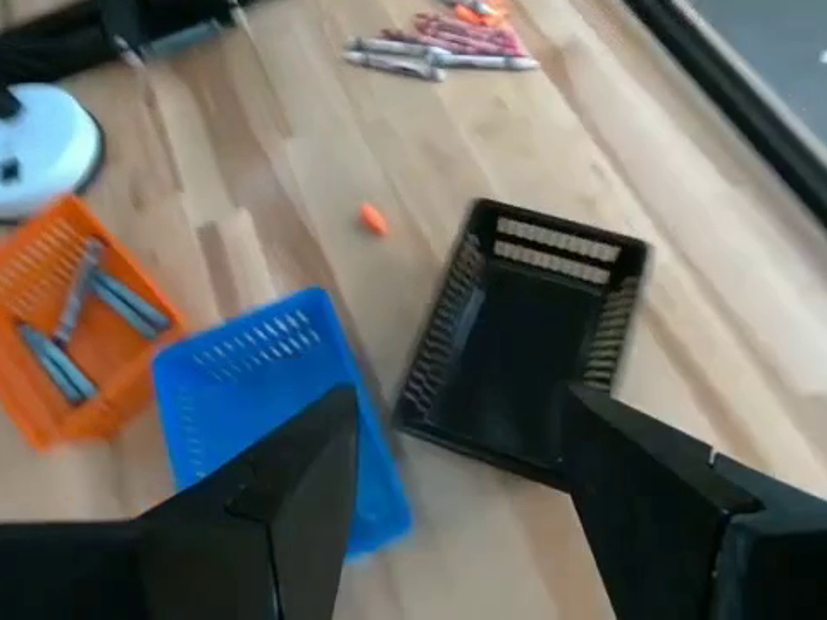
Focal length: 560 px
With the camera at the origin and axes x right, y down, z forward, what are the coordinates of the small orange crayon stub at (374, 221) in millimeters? -29, -65, 415
